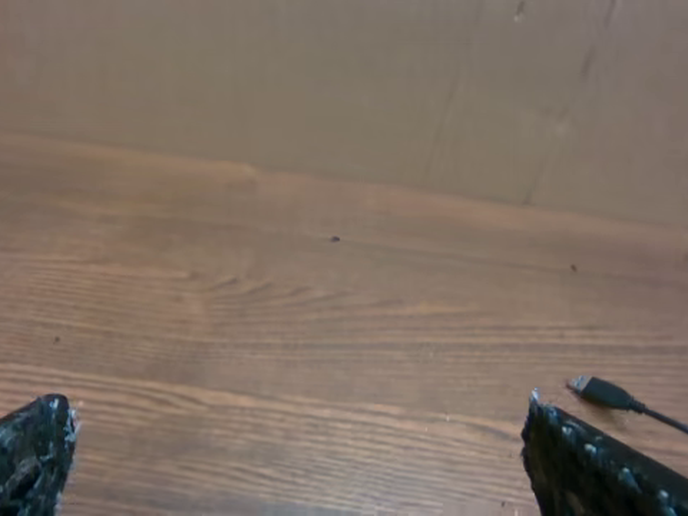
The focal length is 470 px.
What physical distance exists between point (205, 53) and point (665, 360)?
56.1 cm

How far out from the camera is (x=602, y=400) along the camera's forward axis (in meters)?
0.345

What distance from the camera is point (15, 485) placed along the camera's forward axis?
73 millimetres

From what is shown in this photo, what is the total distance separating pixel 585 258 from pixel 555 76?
8.69 inches

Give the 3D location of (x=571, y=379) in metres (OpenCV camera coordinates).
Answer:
(0.174, 0.093, 0.372)

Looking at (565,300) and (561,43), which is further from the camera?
(561,43)

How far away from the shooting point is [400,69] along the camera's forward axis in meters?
0.561

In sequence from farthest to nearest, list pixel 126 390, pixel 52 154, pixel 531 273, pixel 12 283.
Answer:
1. pixel 52 154
2. pixel 531 273
3. pixel 12 283
4. pixel 126 390

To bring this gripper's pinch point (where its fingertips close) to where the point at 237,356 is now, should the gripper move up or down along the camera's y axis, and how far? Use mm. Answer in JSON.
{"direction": "down", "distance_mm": 36}

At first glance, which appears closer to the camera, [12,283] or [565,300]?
[12,283]

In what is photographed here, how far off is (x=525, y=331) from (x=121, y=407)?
32.3 centimetres

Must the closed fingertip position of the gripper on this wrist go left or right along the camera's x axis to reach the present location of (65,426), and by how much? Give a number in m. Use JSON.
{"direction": "left", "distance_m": 0.047}

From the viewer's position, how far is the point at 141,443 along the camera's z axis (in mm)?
256

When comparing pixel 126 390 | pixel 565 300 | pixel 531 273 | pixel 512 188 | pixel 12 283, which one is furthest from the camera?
pixel 512 188

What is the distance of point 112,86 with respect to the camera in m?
0.550

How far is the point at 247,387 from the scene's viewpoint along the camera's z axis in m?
0.304

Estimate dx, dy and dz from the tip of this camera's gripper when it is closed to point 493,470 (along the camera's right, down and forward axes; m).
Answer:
(0.099, 0.096, 0.195)

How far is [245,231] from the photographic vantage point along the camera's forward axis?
466mm

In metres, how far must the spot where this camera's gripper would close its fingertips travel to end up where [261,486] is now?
0.184

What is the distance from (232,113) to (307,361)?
37.0cm

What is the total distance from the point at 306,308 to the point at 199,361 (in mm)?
101

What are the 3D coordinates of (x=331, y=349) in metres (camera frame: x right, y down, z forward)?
(-0.010, 0.068, 0.349)

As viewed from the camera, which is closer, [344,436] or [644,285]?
[344,436]

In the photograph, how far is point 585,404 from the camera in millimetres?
353

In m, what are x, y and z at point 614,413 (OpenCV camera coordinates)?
(0.194, 0.112, 0.349)

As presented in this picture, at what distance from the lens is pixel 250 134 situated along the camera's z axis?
0.590m

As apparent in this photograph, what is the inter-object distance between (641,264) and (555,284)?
150mm
